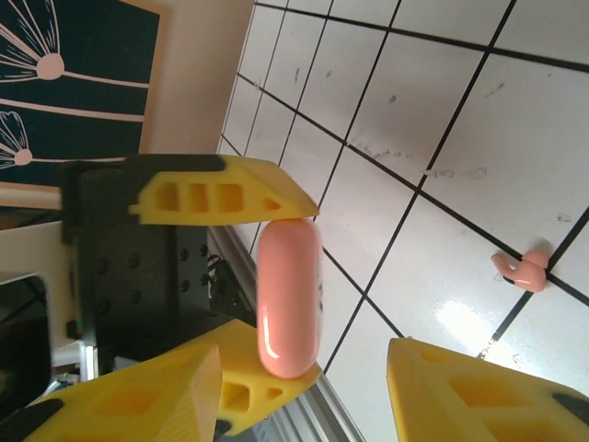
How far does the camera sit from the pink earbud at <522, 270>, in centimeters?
19.4 centimeters

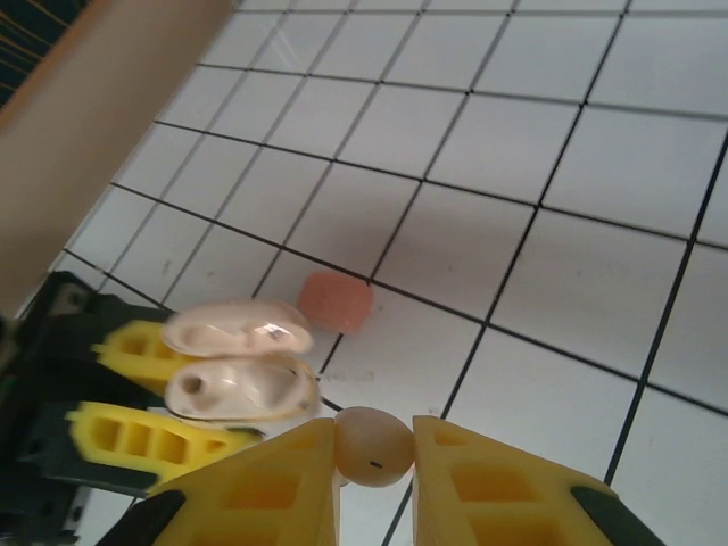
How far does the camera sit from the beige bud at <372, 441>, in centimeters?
8.4 centimeters

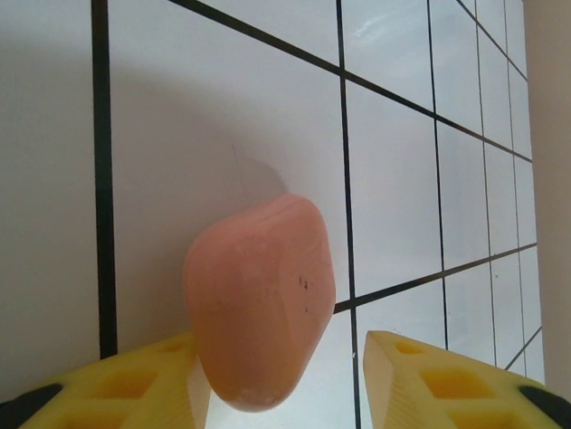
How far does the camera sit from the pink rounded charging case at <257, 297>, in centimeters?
7.1 centimeters

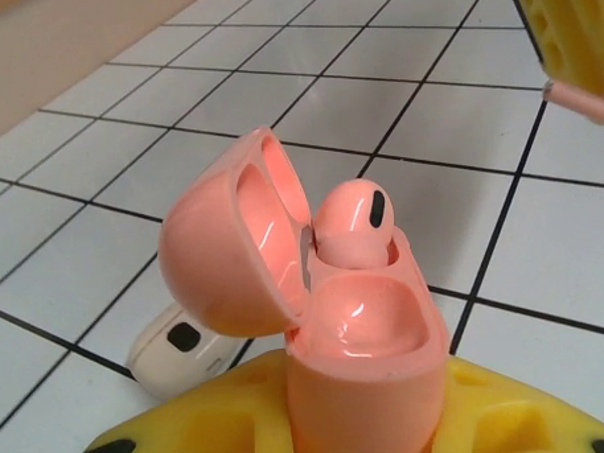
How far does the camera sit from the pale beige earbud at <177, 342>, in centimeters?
26.1 centimeters

